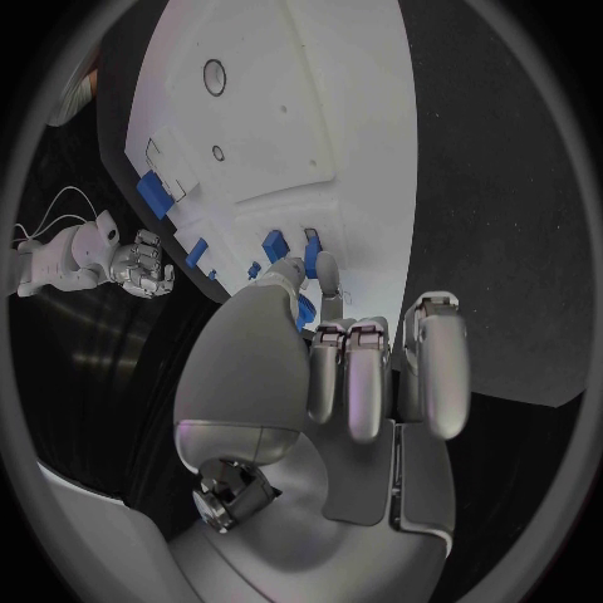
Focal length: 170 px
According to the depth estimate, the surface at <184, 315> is 110.3 centimetres from the camera.
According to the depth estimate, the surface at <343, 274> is 16.6 centimetres from the camera.
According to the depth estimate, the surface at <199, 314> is 118.2 centimetres from the camera.
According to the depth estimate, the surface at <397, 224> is 10.2 centimetres from the camera.
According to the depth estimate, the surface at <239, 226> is 17.2 centimetres from the camera.
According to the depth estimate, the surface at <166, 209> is 19.3 centimetres from the camera.
